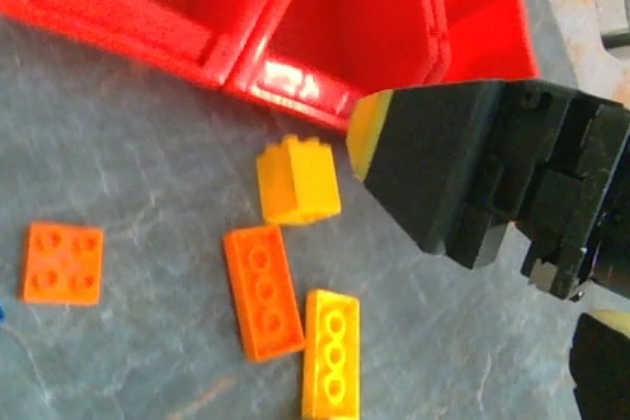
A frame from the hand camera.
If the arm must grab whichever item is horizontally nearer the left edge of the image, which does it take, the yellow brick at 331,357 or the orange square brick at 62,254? The orange square brick.
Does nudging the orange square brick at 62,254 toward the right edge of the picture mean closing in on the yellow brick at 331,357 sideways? Yes.
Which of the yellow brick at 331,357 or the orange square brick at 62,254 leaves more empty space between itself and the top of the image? The yellow brick.
